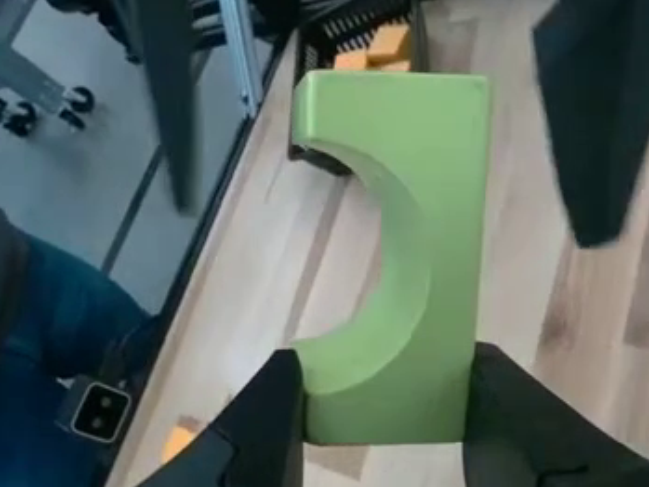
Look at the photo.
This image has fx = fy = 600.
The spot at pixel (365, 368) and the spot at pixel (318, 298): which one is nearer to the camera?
The spot at pixel (365, 368).
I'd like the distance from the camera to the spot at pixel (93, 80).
2.919m.
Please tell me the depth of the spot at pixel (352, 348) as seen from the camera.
0.105m.
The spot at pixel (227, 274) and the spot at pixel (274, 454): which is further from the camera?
The spot at pixel (227, 274).
